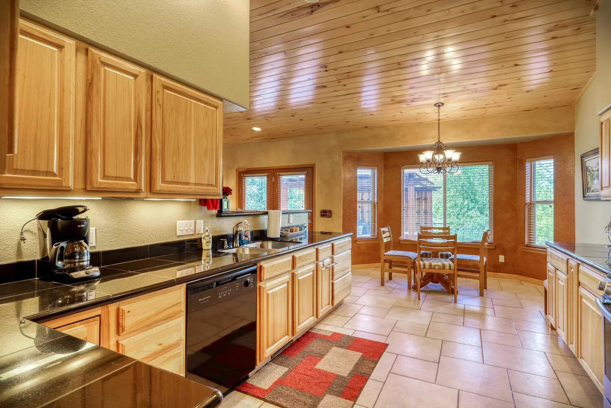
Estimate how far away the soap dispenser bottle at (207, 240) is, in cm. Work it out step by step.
Endpoints: (206, 226), (206, 250)
True size ≈ 19.3 cm
Size in pixels = 250 − 226 = 24 px
Focal length ≈ 310 px
Distance from the camera = focal length × true size / size in pixels = 310 × 19.3 / 24 = 249.3 cm
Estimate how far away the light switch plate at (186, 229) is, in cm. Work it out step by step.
Endpoints: (176, 227), (194, 227)
True size ≈ 14.6 cm
Size in pixels = 194 − 176 = 18 px
Distance from the camera = focal length × true size / size in pixels = 310 × 14.6 / 18 = 251.4 cm
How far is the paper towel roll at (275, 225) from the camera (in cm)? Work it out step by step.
Endpoints: (274, 209), (273, 238)
True size ≈ 30.7 cm
Size in pixels = √((274 − 273)² + (238 − 209)²) = 29 px
Distance from the camera = focal length × true size / size in pixels = 310 × 30.7 / 29 = 328.2 cm
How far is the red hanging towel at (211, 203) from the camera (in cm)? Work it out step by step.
Endpoints: (199, 204), (220, 204)
True size ≈ 17.7 cm
Size in pixels = 220 − 199 = 21 px
Distance from the camera = focal length × true size / size in pixels = 310 × 17.7 / 21 = 261.3 cm
